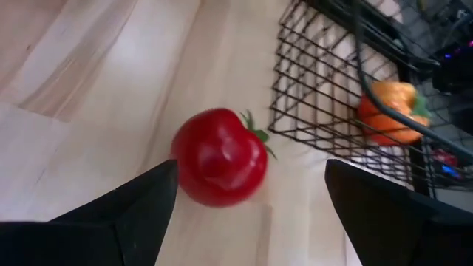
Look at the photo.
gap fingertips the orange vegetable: 9.8 inches.
